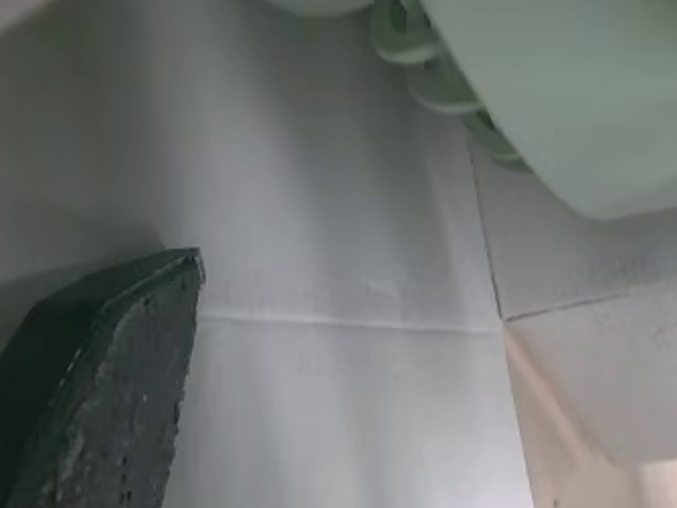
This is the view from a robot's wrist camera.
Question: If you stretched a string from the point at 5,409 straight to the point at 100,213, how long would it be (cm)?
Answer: ~3.3 centimeters

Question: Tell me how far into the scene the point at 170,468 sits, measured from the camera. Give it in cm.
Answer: ~9.5 centimeters

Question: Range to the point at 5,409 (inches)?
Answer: ~2.6 inches

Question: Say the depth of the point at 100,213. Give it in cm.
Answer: ~9.5 centimeters

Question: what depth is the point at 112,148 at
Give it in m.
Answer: ~0.099 meters

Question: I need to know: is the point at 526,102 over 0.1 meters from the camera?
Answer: nope

